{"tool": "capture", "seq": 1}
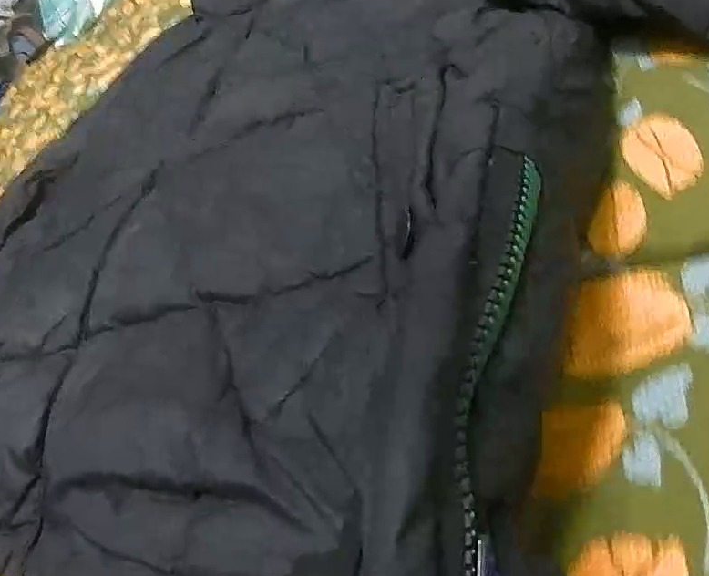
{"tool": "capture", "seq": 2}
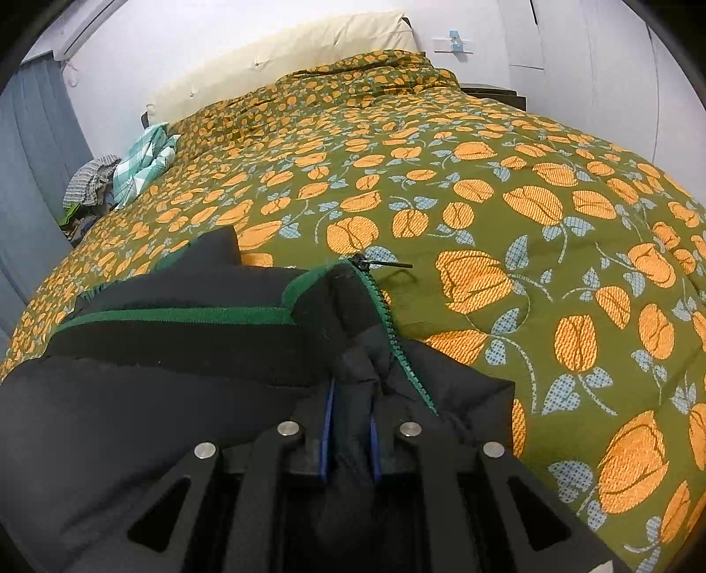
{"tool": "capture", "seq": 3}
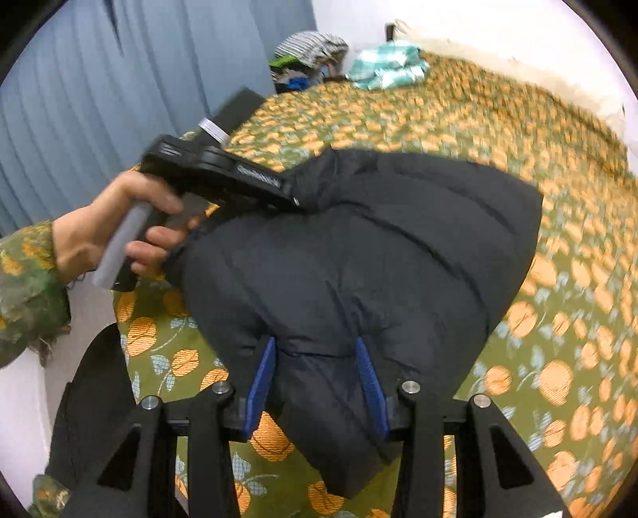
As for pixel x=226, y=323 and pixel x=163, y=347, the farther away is pixel x=163, y=347.
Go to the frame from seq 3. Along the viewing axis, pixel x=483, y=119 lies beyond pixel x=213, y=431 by 56.4 cm.
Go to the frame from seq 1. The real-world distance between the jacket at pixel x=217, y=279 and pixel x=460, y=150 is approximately 11.0 cm.
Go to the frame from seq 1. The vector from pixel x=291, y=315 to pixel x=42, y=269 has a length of 26.1 cm.
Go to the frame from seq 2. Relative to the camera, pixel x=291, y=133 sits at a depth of 68.1 cm.
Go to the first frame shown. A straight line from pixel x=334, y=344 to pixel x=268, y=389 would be 2.5 cm long.
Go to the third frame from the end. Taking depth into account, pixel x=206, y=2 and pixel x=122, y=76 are 13.1 cm apart.
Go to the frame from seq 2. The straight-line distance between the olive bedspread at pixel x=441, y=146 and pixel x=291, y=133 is 58.6 cm.
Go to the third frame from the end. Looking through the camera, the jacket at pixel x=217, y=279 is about 22.8 cm away.
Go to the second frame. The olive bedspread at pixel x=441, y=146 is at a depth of 27.6 cm.
